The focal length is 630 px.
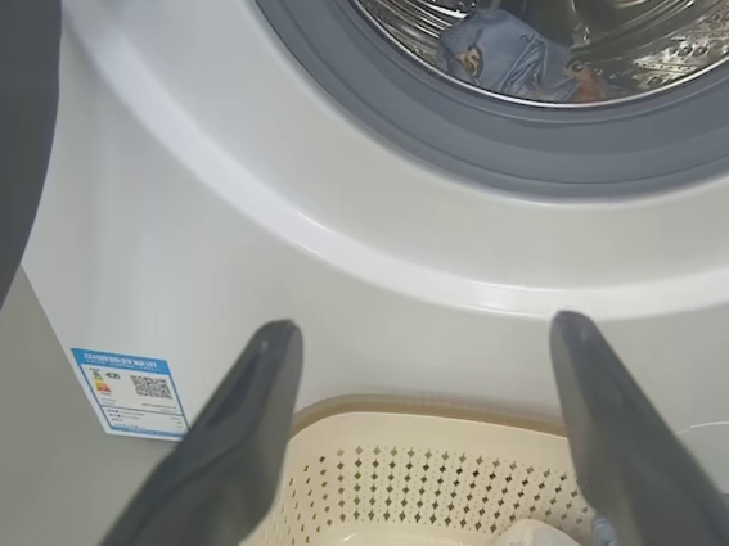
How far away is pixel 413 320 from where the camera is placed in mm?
396

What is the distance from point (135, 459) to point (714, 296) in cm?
44.8

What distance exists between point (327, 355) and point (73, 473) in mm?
253

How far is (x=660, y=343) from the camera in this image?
39.0 centimetres

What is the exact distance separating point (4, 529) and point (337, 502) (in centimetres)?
24.3

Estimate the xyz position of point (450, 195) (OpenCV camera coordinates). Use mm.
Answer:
(47, -42, 346)

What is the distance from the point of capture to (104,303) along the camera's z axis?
0.418 m

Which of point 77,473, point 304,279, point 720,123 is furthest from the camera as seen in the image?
point 77,473

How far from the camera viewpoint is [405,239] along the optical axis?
36.9 centimetres

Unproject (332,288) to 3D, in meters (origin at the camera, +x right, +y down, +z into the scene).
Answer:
(-0.018, 0.008, 0.381)

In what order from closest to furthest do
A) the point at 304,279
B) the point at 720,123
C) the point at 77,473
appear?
the point at 720,123
the point at 304,279
the point at 77,473

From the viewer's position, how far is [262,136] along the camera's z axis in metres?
0.331

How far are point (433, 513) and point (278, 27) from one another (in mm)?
376

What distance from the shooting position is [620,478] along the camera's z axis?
0.085m

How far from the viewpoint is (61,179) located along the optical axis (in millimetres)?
350

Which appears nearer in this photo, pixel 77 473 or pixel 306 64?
pixel 306 64

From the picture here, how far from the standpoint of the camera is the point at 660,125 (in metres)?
0.322

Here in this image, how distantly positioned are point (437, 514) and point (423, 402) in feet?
0.350

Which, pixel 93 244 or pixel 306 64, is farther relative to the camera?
pixel 93 244

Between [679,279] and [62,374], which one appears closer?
[679,279]

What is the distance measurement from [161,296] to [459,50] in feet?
0.842

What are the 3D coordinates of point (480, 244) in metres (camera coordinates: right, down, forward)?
(0.067, -0.016, 0.367)

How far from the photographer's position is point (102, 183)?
34.8cm
